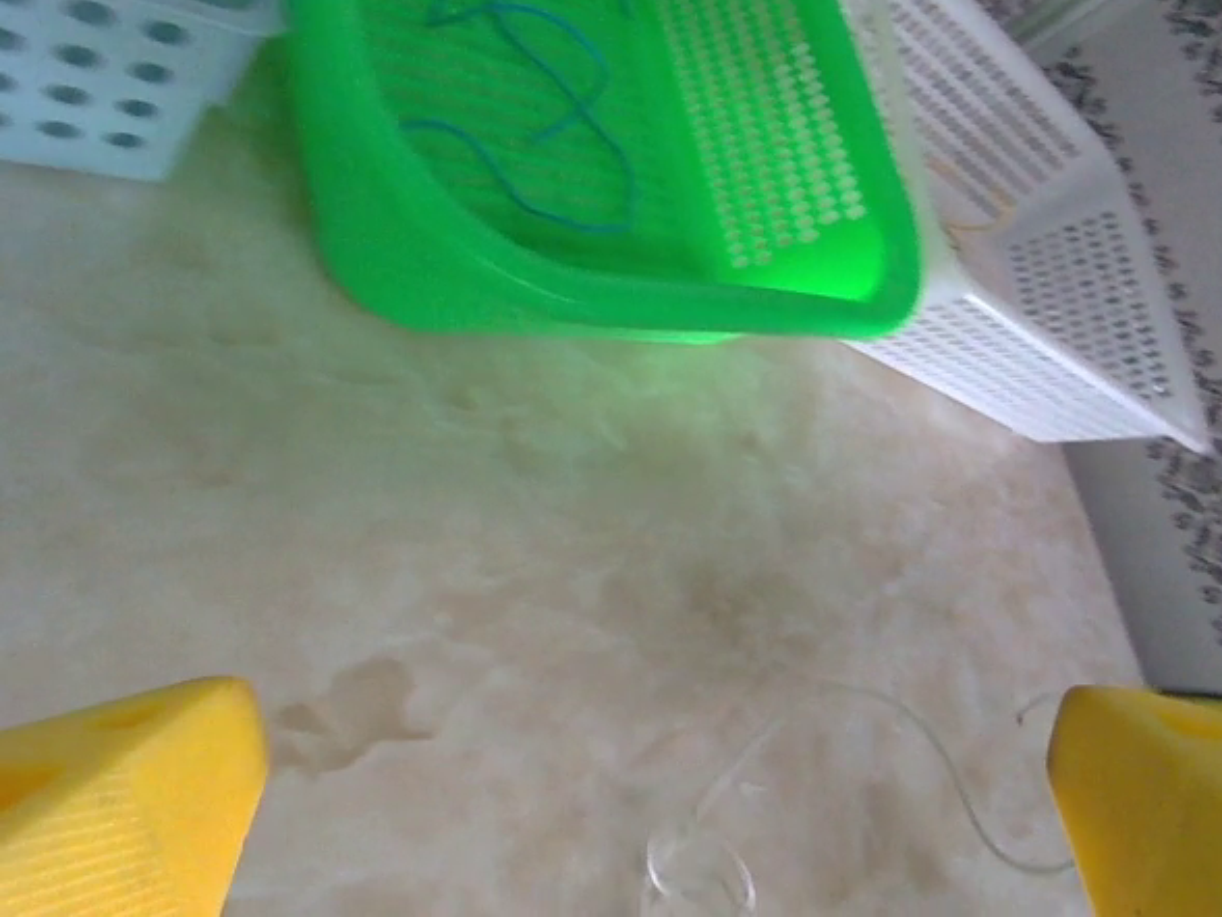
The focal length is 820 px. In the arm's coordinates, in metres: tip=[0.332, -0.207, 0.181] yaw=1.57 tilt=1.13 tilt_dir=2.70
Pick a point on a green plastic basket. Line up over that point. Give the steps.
Green plastic basket: pixel (577, 127)
Where the gripper would land: (209, 799)
Error right in the image ≈ 0.082 m
Error up in the image ≈ 0.287 m
Image right, in the arm's axes = (cos(yaw), sin(yaw)) = (cos(1.57), sin(1.57)) = (0.001, 1.000)
Image up, in the arm's axes = (-sin(yaw), cos(yaw)) = (-1.000, 0.001)
Move = error right · image right + error up · image up = 0.082 · (0.001, 1.000) + 0.287 · (-1.000, 0.001) = (-0.287, 0.082) m
Goal = tip + move = (0.332, -0.207) + (-0.287, 0.082) = (0.045, -0.125) m
Distance to move = √((-0.287)² + 0.082²) = 0.298 m
Lined up to begin with (within 0.02 m)? 0.298 ≥ 0.02, so no
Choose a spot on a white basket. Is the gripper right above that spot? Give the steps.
White basket: pixel (135, 23)
Where the gripper would land: (209, 799)
Error right in the image ≈ -0.077 m
Error up in the image ≈ 0.150 m
Image right, in the arm's axes = (cos(yaw), sin(yaw)) = (cos(1.57), sin(1.57)) = (0.001, 1.000)
Image up, in the arm's axes = (-sin(yaw), cos(yaw)) = (-1.000, 0.001)
Move = error right · image right + error up · image up = -0.077 · (0.001, 1.000) + 0.150 · (-1.000, 0.001) = (-0.150, -0.077) m
Goal = tip + move = (0.332, -0.207) + (-0.150, -0.077) = (0.182, -0.284) m
Distance to move = √((-0.150)² + (-0.077)²) = 0.169 m
Lined up (within 0.02 m)? 0.169 ≥ 0.02, so no
